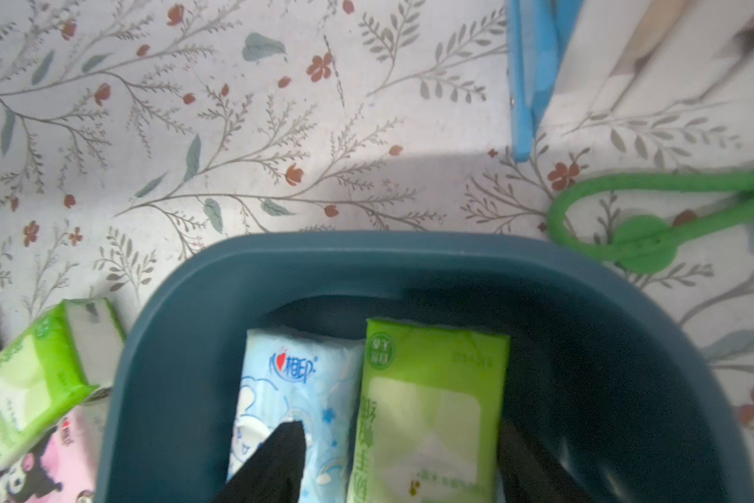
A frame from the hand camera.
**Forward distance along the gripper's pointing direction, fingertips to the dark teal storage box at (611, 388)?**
5mm

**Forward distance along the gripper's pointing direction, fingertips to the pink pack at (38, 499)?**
20mm

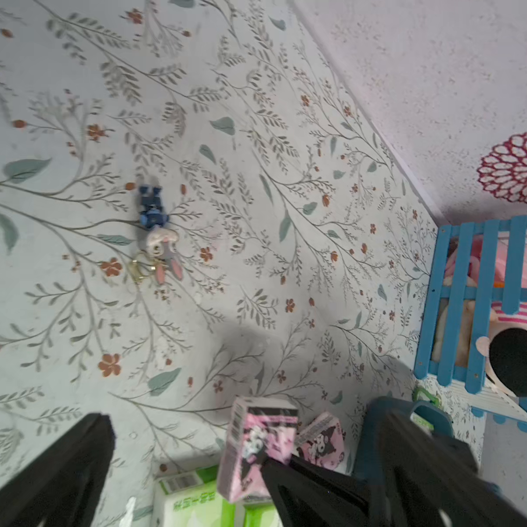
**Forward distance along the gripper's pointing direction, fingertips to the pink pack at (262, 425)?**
94mm

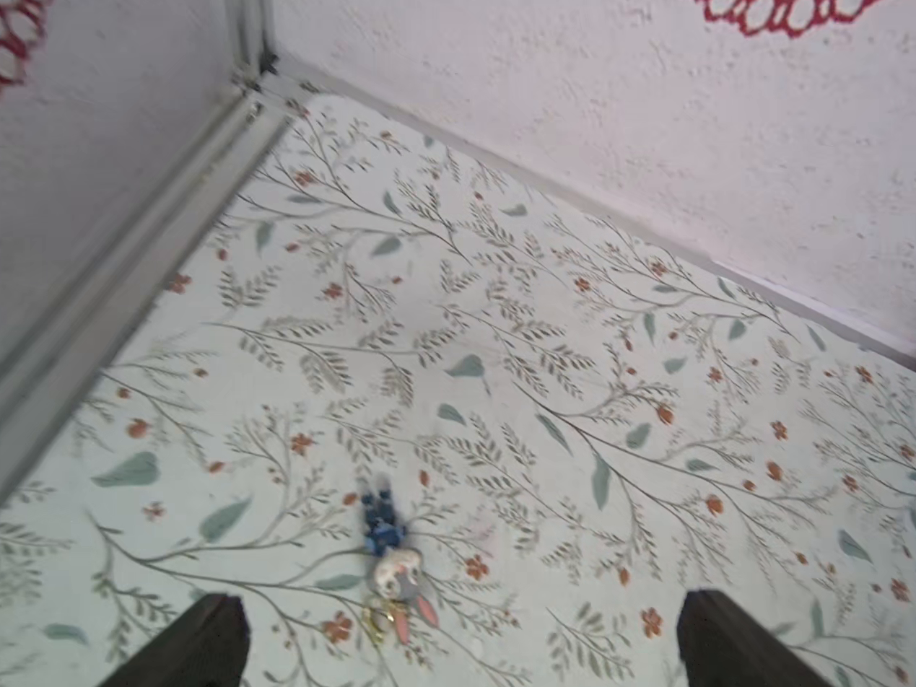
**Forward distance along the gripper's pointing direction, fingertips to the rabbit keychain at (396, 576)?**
131mm

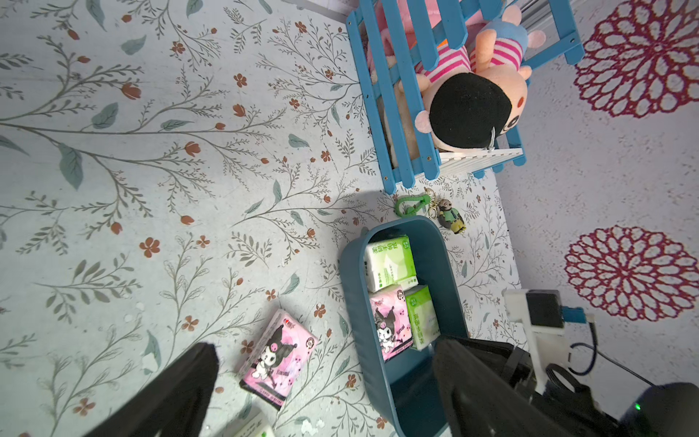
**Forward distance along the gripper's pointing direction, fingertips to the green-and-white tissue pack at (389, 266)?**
187mm

